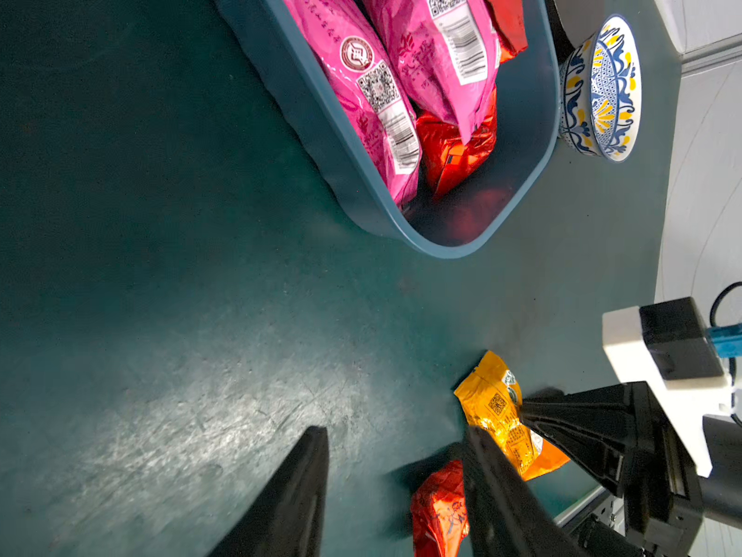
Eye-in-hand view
### Relative to the gripper's current aim, how far over and up or down is the dark blue plastic storage box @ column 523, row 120? [m]
0.083 to the right, 0.079 up

### Sideways and up-down adjustment to point the claw at the small blue-patterned bowl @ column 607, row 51? [m]
0.204 to the right, 0.131 up

### Along the direction of approach, how far does the small blue-patterned bowl lie ahead of the tips? [m] Digits only.
0.298

### Forward gap along the approach axis between gripper tips and the dark blue plastic storage box? [m] Digits only.
0.164

